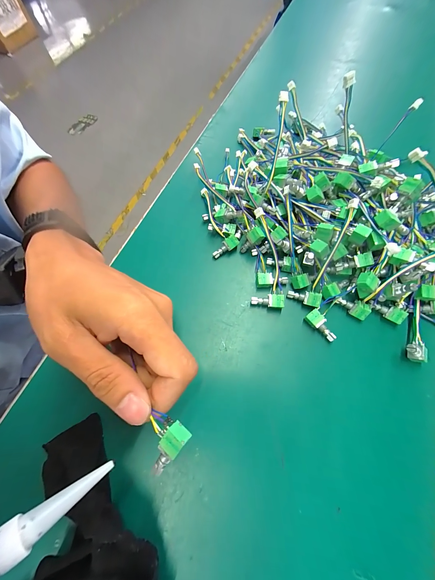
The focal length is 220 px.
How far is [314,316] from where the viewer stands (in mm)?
188

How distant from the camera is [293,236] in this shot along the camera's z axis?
0.207 m

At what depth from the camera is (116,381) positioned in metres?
0.121

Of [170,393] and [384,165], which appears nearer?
[170,393]

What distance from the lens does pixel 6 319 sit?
231 mm

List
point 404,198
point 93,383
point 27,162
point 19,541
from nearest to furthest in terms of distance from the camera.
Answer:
point 19,541 → point 93,383 → point 404,198 → point 27,162

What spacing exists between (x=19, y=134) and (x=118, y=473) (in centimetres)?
35.8

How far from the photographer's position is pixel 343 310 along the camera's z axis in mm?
198

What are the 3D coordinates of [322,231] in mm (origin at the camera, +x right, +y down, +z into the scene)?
(88, -49, 185)

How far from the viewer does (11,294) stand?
177mm

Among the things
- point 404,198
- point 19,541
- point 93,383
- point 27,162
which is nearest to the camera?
point 19,541

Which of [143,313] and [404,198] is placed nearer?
[143,313]

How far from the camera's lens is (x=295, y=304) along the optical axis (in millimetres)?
206

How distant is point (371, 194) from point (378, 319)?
0.363ft

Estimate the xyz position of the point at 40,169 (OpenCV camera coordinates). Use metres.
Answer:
(-0.205, -0.140, 0.256)

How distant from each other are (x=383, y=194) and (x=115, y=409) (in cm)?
27.0

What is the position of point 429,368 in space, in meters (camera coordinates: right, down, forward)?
(0.169, 0.062, 0.175)

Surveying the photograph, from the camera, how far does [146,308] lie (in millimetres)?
124

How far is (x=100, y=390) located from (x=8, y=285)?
0.129 m

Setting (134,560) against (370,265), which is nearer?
(134,560)

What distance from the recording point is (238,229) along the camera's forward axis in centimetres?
22.8

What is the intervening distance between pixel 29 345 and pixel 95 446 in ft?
0.593

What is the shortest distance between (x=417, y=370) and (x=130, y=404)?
21.5 centimetres
